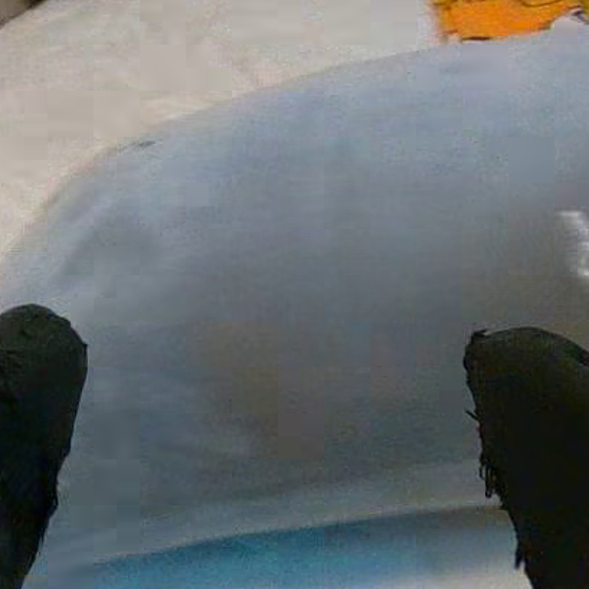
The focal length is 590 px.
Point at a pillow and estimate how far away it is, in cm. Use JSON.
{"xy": [278, 270], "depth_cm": 16.1}
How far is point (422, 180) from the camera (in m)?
0.163
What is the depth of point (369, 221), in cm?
16.0
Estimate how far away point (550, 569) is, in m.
0.076
